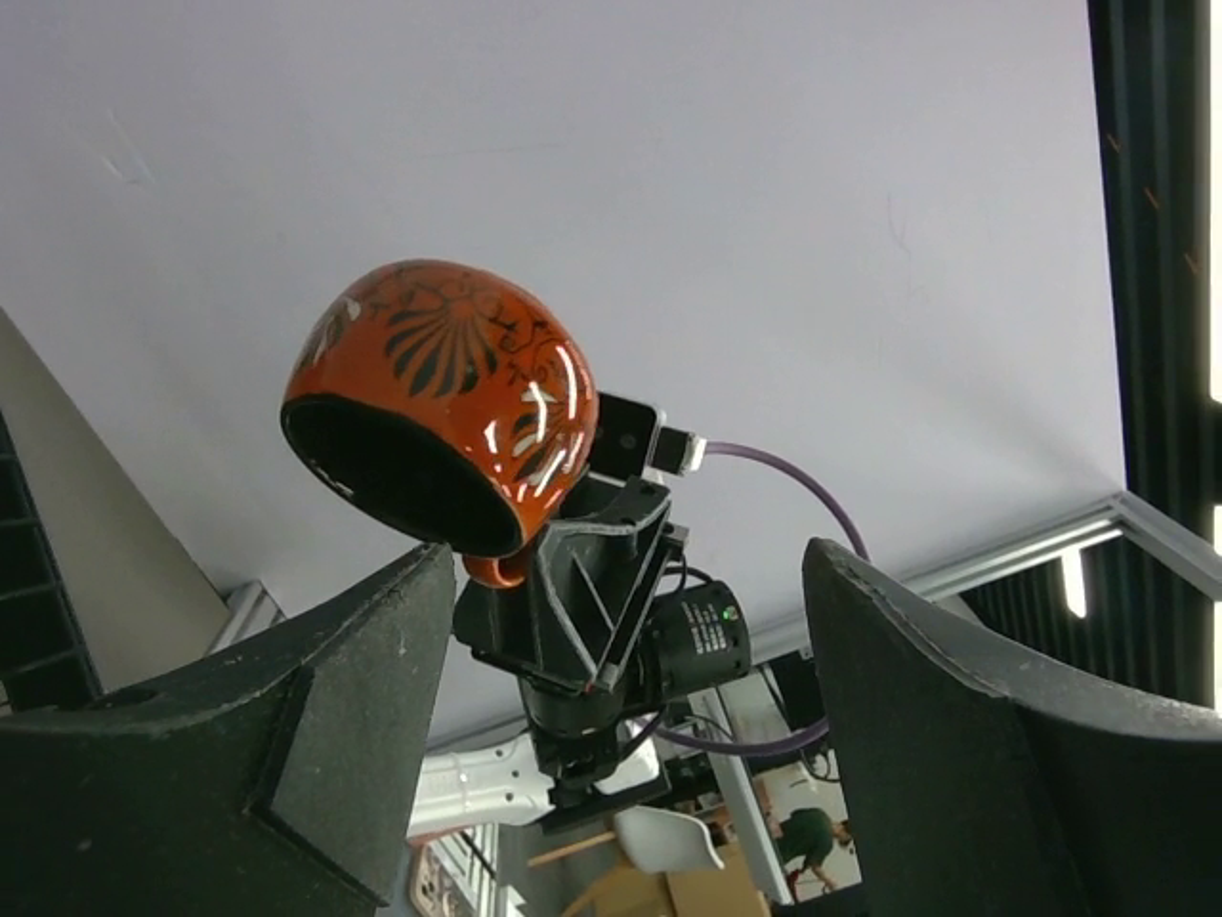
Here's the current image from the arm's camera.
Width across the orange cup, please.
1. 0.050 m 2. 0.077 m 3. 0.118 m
2
